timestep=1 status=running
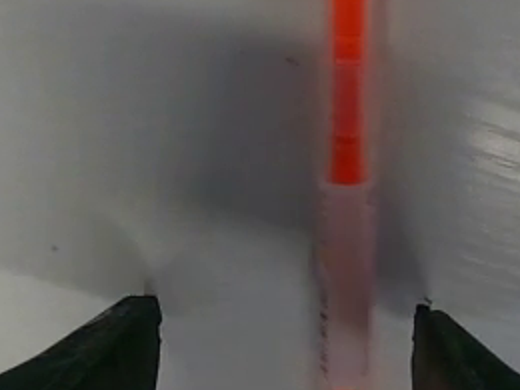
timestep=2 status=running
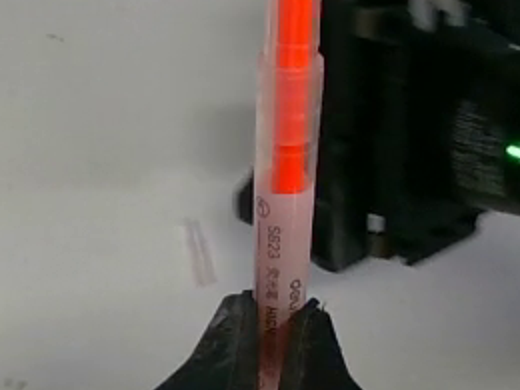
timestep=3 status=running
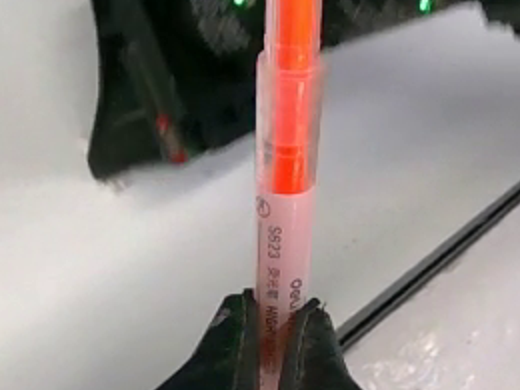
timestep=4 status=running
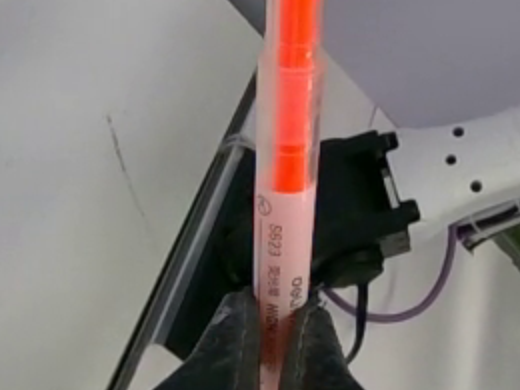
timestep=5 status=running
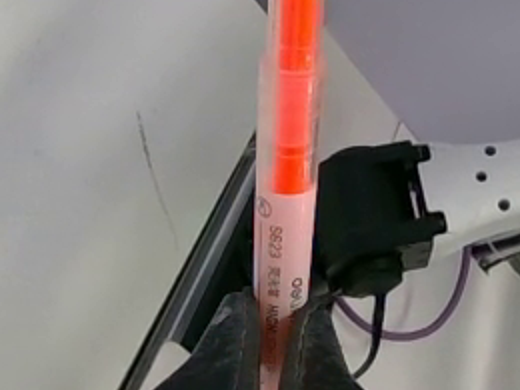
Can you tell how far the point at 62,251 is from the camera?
0.465 metres

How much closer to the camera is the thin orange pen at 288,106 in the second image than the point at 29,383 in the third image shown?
0.234 metres

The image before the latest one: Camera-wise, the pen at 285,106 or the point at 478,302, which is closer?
The pen at 285,106

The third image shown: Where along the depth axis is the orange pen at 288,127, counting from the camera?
0.122 metres

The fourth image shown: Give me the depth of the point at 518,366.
0.837 metres

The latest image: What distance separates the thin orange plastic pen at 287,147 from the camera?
0.124 metres

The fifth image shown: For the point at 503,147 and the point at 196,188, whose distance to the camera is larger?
The point at 196,188

